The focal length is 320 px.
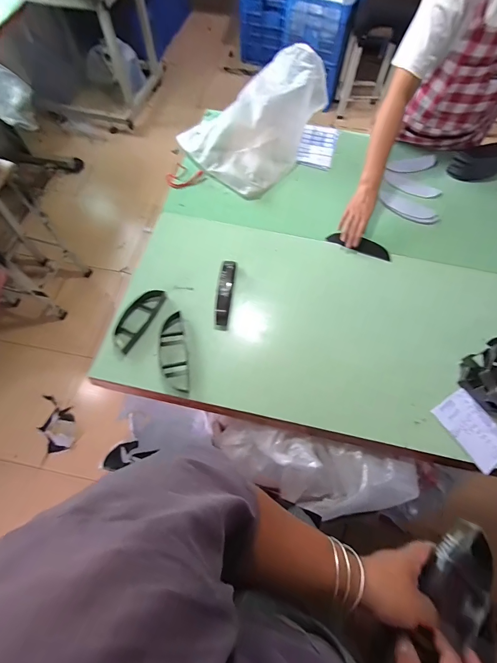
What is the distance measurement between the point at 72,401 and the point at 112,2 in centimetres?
207.5

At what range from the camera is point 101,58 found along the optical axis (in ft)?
7.022

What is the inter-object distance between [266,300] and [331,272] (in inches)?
7.90

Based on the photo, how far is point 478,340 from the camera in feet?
2.597

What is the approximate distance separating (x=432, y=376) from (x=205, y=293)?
0.594m

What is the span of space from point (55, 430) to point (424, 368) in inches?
56.67

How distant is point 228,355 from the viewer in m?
0.781

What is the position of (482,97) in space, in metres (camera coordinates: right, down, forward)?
(0.637, -0.637, 0.883)

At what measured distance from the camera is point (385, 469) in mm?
697

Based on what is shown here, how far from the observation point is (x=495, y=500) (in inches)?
52.55

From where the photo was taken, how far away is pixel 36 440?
1.372 m

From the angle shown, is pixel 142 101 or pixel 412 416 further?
pixel 142 101

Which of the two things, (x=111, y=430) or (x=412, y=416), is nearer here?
(x=412, y=416)

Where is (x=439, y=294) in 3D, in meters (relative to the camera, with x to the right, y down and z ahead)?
(0.494, -0.095, 0.840)

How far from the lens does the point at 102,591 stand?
12.3 centimetres

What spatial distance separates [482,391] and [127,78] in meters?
2.732

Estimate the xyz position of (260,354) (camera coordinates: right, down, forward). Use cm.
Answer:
(3.0, 5.6, 78.5)

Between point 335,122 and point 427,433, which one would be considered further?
point 335,122

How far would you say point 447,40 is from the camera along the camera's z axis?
0.748m

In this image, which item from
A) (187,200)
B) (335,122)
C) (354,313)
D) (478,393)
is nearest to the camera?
(478,393)

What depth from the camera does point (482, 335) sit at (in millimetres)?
797

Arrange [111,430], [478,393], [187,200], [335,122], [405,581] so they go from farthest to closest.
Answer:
[335,122] > [111,430] > [187,200] > [478,393] > [405,581]

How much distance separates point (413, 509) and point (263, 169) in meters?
1.008
